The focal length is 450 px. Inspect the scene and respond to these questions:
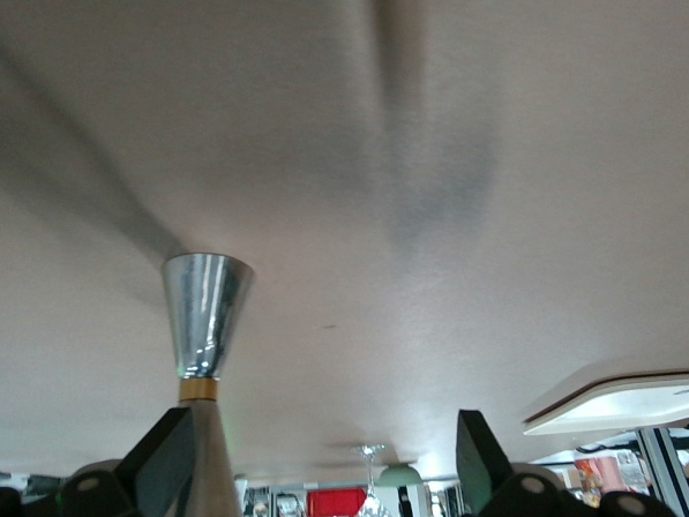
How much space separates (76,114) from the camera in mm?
120

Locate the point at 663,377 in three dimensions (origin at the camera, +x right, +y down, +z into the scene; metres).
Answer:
(0.312, 0.117, 0.426)

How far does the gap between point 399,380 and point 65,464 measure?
70.7 centimetres

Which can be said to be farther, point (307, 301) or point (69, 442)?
point (69, 442)

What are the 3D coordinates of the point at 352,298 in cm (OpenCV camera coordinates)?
(0.4, 2.1, 23.1)

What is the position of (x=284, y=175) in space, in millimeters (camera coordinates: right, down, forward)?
(-19, -27, 146)

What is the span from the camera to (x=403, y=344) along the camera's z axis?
11.85 inches

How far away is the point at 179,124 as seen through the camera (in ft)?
0.407

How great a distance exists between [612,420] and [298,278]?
69.3cm

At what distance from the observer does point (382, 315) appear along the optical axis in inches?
10.02

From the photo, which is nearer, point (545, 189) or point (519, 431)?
point (545, 189)

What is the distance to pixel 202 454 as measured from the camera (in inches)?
6.25

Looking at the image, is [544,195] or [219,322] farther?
[219,322]

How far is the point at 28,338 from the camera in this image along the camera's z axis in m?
0.255

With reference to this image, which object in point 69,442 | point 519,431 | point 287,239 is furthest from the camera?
point 519,431

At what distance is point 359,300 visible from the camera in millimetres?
233

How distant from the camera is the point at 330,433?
2.113ft

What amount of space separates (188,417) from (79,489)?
0.046m

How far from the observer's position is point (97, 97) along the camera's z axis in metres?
0.115

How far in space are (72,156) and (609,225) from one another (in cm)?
19.5

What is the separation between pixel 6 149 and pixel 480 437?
160 millimetres

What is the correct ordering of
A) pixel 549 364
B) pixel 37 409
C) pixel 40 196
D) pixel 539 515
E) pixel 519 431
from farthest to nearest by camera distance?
pixel 519 431
pixel 37 409
pixel 549 364
pixel 40 196
pixel 539 515

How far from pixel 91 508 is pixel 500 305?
8.33 inches
